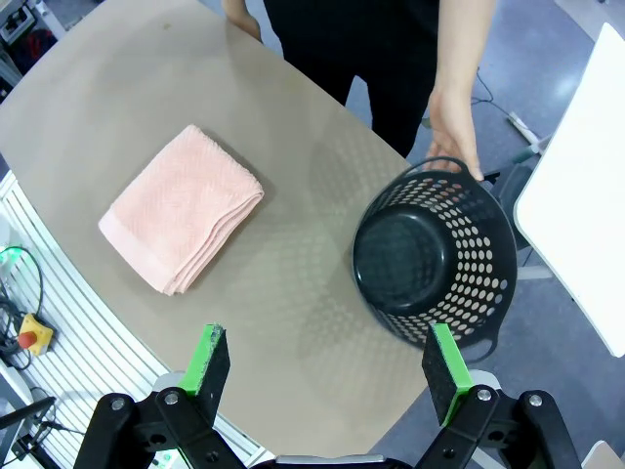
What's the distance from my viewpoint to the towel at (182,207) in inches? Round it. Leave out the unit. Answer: 23
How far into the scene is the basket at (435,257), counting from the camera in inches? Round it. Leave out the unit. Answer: 26
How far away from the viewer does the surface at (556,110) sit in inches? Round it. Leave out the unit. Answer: 74
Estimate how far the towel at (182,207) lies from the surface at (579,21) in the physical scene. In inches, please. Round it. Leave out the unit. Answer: 135
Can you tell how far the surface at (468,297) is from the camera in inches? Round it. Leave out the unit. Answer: 22
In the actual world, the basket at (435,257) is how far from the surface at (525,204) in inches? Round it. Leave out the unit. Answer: 11
